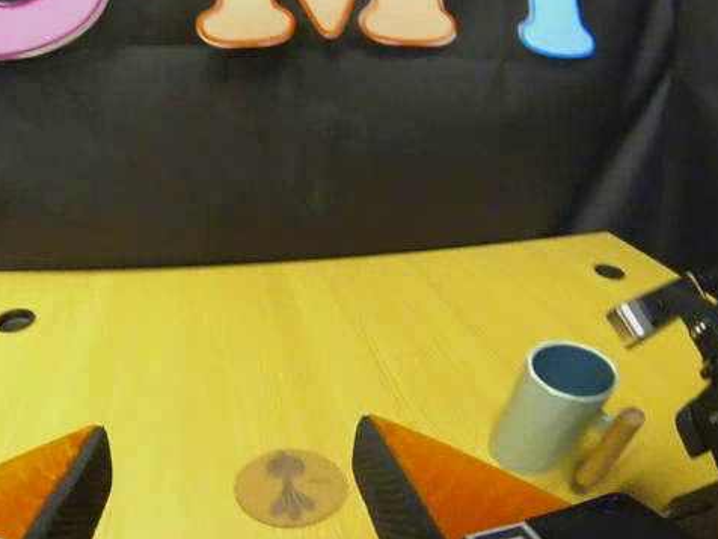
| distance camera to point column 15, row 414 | 31.6 cm. |
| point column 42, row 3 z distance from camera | 36.7 cm. |
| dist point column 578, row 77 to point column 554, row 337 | 45.9 cm. |
